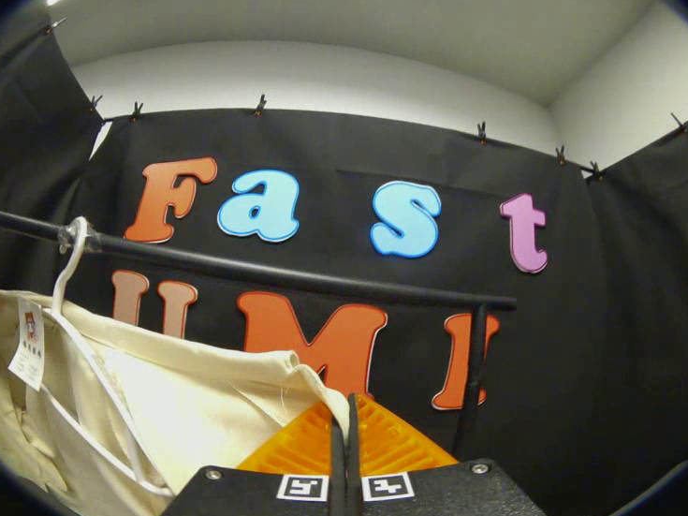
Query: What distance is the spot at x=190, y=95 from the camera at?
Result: It's 4.0 feet away.
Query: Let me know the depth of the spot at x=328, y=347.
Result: Roughly 2.4 feet from the viewpoint.
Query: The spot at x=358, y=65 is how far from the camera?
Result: 5.2 feet or so.
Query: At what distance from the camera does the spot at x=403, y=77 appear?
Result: It's roughly 5.3 feet from the lens.
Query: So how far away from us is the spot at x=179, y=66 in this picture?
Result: The camera is 4.2 feet from the spot at x=179, y=66.
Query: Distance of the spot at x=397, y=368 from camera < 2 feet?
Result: Nope
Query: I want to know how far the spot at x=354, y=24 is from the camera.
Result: The camera is 4.7 feet from the spot at x=354, y=24.
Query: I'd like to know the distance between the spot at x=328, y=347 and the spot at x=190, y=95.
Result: Roughly 5.0 feet in a straight line.
